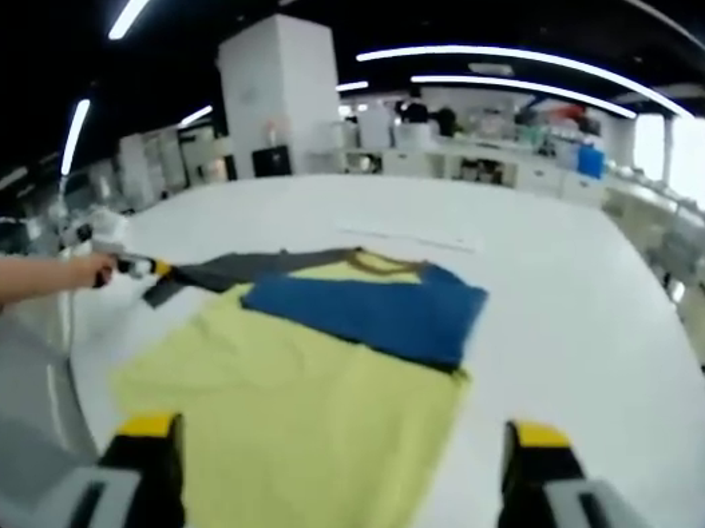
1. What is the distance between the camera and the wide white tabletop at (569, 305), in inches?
12.1 in.
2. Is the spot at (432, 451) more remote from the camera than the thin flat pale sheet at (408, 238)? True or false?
False.
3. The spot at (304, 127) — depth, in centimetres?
274.5 cm.
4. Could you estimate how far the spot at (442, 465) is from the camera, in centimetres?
16.1 cm.
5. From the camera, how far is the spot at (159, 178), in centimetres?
476.6 cm.
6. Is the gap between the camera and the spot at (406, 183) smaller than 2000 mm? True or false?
True.
